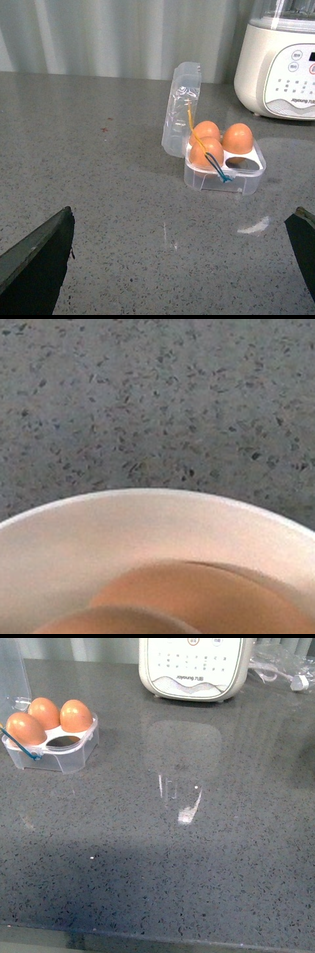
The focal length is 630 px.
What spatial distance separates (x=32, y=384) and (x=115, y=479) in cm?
5.1

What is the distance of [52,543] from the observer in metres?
0.125

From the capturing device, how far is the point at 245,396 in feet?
0.658

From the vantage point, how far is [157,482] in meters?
0.183

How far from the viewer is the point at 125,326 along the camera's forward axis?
0.733 feet

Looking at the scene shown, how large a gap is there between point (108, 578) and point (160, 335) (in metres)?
0.115

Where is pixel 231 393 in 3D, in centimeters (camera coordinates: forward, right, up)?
(20.2, 2.2, 2.5)

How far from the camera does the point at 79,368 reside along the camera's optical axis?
213mm

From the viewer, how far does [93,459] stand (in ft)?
0.624

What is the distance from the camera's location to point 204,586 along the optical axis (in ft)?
0.385

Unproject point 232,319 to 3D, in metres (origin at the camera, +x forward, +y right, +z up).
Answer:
(0.221, 0.025, 0.052)

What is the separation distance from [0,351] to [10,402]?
0.085ft

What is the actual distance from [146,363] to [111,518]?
0.099 m

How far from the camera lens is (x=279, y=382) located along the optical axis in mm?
203

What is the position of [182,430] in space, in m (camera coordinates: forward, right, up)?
(0.194, 0.007, 0.014)

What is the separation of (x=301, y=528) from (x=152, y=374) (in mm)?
105

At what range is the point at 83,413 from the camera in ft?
0.660
